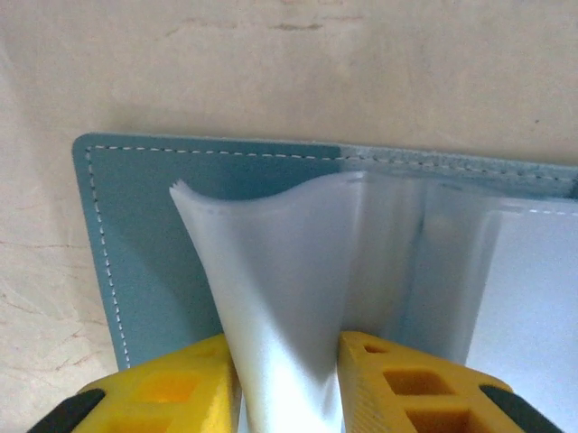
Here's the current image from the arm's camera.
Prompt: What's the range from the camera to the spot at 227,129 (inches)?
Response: 3.1 inches

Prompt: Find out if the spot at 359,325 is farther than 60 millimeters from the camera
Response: yes

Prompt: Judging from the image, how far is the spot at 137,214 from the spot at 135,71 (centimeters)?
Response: 3.1 centimeters

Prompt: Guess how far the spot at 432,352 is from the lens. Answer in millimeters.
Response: 78 millimeters

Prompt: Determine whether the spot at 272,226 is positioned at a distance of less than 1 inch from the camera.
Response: no

